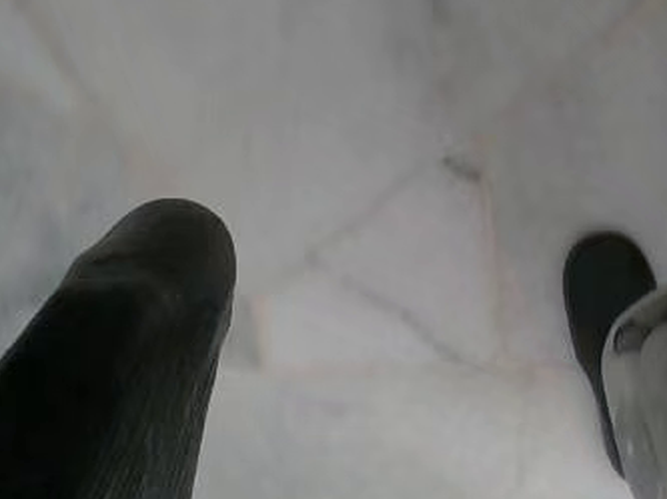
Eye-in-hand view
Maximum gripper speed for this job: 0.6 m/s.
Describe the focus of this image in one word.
Blurry
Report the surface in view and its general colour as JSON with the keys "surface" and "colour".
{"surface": "floor", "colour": "pale grey"}
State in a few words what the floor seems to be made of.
Marble or similar veined stone
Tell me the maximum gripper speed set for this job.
The maximum gripper speed is 0.6 m/s.
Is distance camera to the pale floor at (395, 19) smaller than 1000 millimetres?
Yes.
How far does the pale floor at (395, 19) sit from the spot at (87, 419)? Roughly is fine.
553 millimetres.
